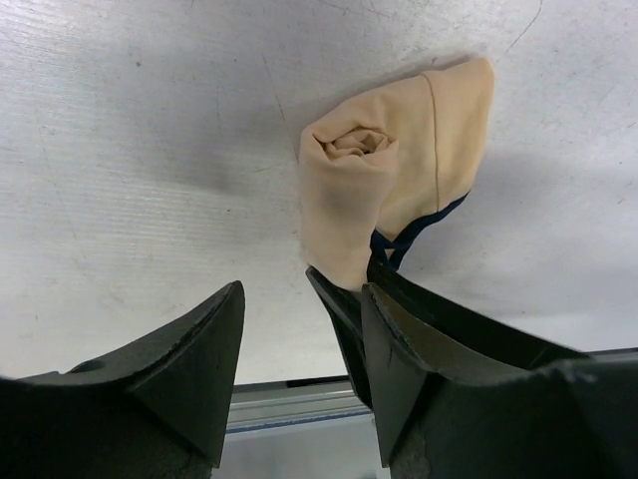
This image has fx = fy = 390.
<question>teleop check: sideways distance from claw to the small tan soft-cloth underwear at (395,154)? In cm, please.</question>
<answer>My estimate is 3.4 cm to the right.</answer>
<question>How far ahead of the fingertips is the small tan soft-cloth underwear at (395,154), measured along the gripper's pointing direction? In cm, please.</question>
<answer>4.0 cm forward.</answer>
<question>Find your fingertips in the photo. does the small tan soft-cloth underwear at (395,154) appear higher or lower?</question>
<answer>The small tan soft-cloth underwear at (395,154) is higher in the photo.</answer>
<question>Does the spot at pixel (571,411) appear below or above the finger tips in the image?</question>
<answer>The spot at pixel (571,411) appears below the finger tips in the image.</answer>
